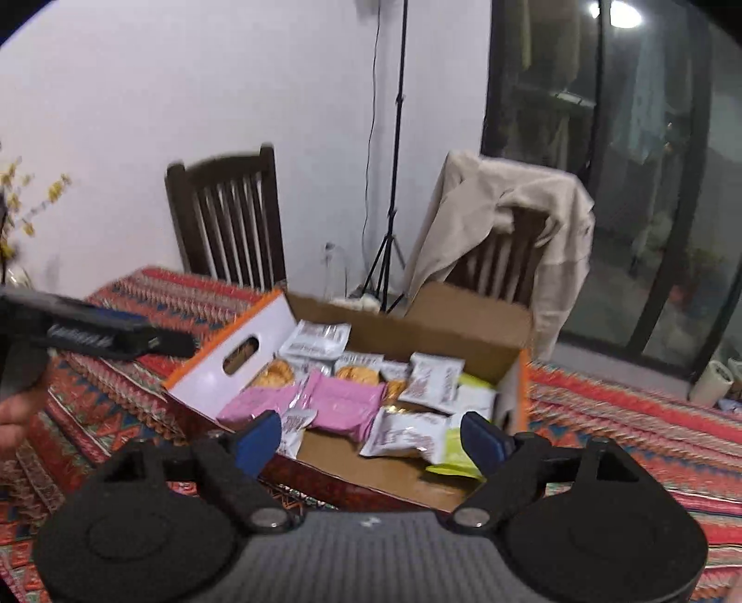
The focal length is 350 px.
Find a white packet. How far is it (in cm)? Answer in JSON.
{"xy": [320, 342], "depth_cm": 43.1}
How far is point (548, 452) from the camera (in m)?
0.083
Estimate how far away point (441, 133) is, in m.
1.400
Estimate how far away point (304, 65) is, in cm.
92.9
